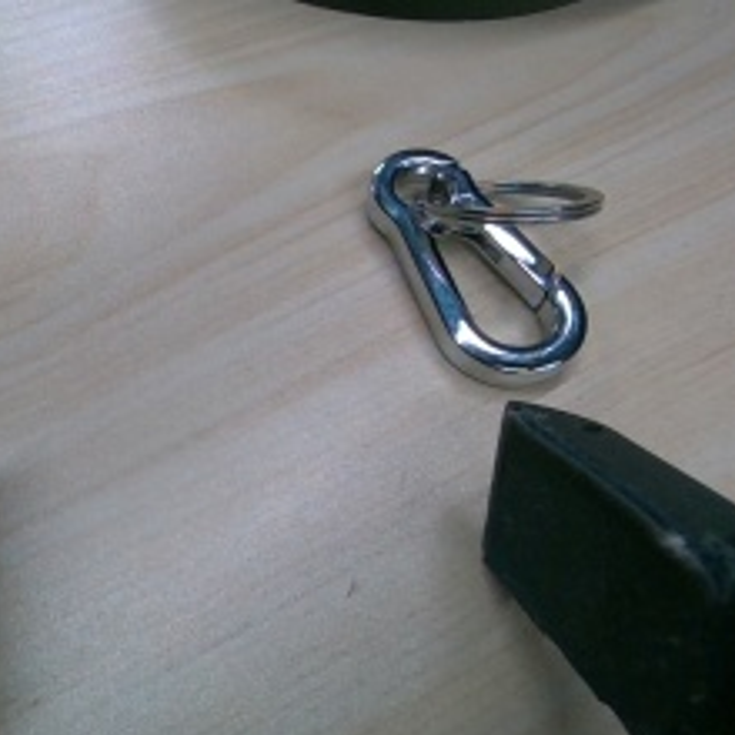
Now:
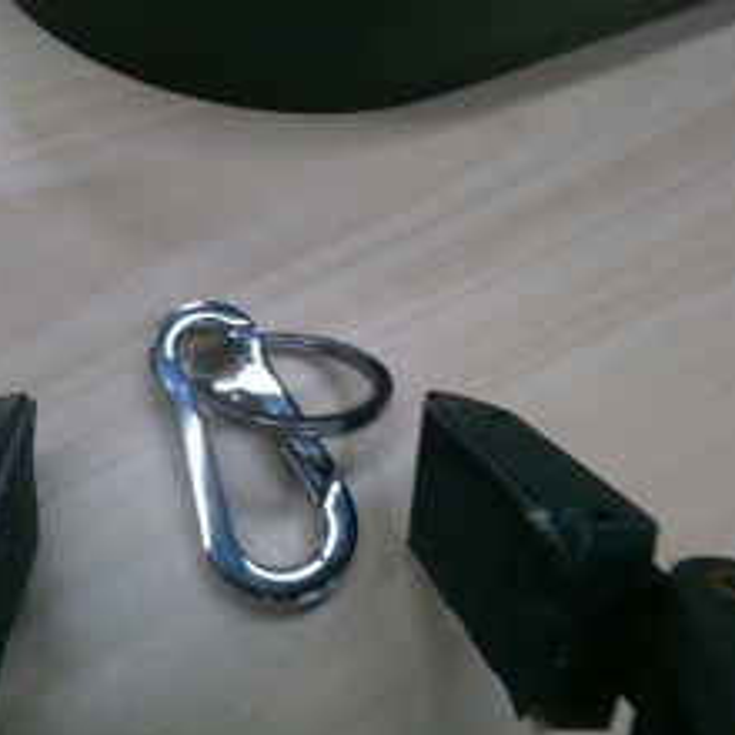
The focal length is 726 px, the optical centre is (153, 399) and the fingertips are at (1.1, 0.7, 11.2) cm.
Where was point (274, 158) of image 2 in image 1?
[436, 55]
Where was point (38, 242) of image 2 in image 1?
[243, 124]
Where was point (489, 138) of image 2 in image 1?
[625, 32]
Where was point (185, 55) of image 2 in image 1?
out of view
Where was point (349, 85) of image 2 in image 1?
out of view
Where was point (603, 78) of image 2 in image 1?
out of view
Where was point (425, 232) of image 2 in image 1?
[584, 104]
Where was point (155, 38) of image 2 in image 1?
out of view
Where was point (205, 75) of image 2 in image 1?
out of view
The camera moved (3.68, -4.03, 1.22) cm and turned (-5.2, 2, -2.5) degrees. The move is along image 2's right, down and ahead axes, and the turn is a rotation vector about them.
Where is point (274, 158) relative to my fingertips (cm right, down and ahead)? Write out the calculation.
Match in image 1: (436, 55)
Lens distortion: small
Corrected for the turn = (436, 55) rotated by (5.2, -2, 2.5) degrees = (437, -11)
Disparity in y = -11 - 158 = -169 px
Pixels from centre = -11 - 399 = -410 px
Depth = (focal length · move down - pixels from centre · move ahead) / disparity = (726 · (-4.03) - (-410) · 1.22) / (-169) = (-2925.78 - (-500.2)) / (-169) = -2425.58 / (-169) = 14.4 cm
Right of the camera = (x - centre x) · depth / focal length = (274 - 153) · 14.4 / 726 = 2.4 cm
Down from the camera = (y - centre y) · depth / focal length = (158 - 399) · 14.4 / 726 = -4.8 cm
From the fingertips = (right, down, depth) - fingertips = (2.4, -4.8, 14.4) - (1.1, 0.7, 11.2) = (1.3, -5.5, 3.2) cm
Would the fingertips close on that exact spot? no
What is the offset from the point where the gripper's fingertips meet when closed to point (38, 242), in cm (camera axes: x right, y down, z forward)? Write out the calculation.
Match in image 1: (243, 124)
Lens distortion: small
Corrected for the turn = (243, 124) rotated by (5.2, -2, 2.5) degrees = (234, 51)
Disparity in x = 234 - 38 = 196 px
Pixels from centre = 234 - 153 = 81 px
Depth = (focal length · move right - pixels from centre · move ahead) / disparity = (726 · 3.68 - 81 · 1.22) / 196 = (2671.68 - 98.82) / 196 = 2572.86 / 196 = 13.1 cm
Right of the camera = (x - centre x) · depth / focal length = (38 - 153) · 13.1 / 726 = -2.1 cm
Down from the camera = (y - centre y) · depth / focal length = (242 - 399) · 13.1 / 726 = -2.8 cm
From the fingertips = (right, down, depth) - fingertips = (-2.1, -2.8, 13.1) - (1.1, 0.7, 11.2) = (-3.2, -3.5, 1.9) cm
Would the fingertips close on that exact spot? no
